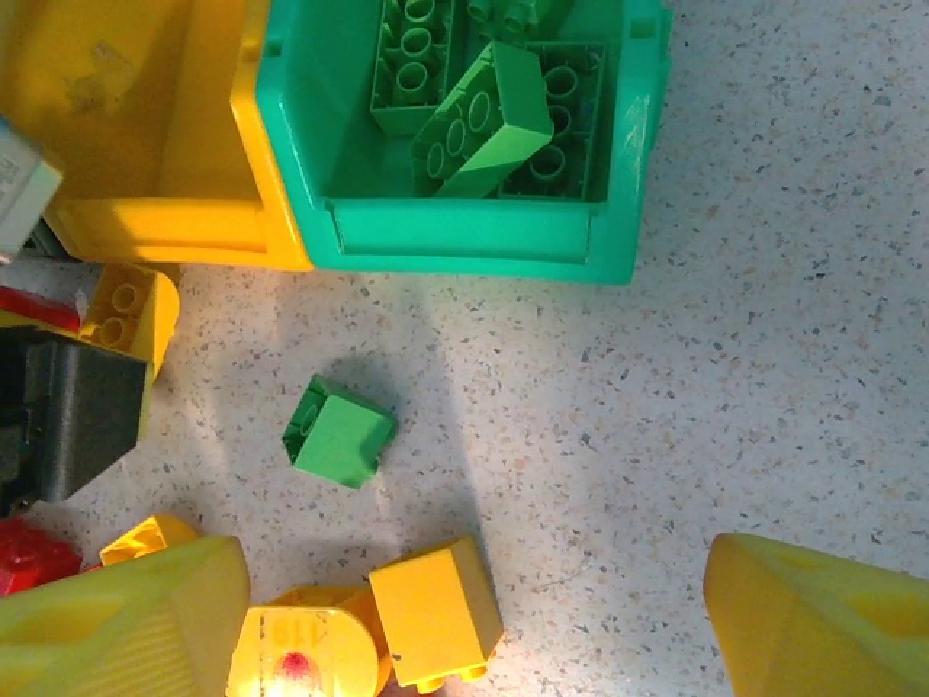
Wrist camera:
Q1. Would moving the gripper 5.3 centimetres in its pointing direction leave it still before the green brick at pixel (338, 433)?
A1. Yes

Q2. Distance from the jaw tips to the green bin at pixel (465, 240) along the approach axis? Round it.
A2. 13 centimetres

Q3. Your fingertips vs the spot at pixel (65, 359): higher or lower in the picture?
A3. Lower

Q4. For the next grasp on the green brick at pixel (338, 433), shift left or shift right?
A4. Left

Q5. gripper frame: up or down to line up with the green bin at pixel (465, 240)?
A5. Up

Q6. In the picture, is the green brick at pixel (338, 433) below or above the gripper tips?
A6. Above

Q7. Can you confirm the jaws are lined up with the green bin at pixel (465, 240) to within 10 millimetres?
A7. No

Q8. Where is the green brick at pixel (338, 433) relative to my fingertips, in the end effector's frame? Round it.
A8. 5 centimetres left, 5 centimetres down, 11 centimetres forward

